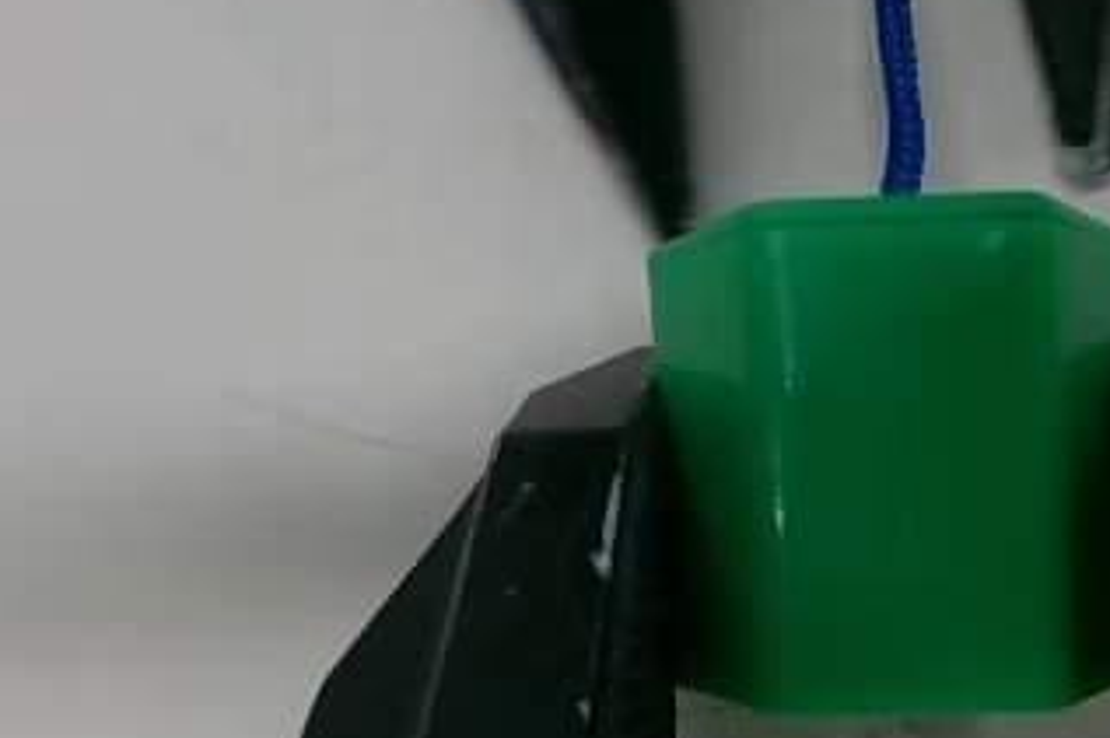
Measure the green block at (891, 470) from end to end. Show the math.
Actual size: about 2.9 cm
Endpoints: (891, 201), (891, 711)
Apparent size = 711 - 201 = 510 px
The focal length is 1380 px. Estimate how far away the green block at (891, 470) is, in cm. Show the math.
Depth = focal length * actual size / apparent size = 1380 * 2.9 / 510 = 7.8 cm
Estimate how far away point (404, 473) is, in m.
0.100
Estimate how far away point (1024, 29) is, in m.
0.107
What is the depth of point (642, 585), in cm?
7.5
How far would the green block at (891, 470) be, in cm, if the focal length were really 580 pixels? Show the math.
Depth = focal length * actual size / apparent size = 580 * 2.9 / 510 = 3.3 cm
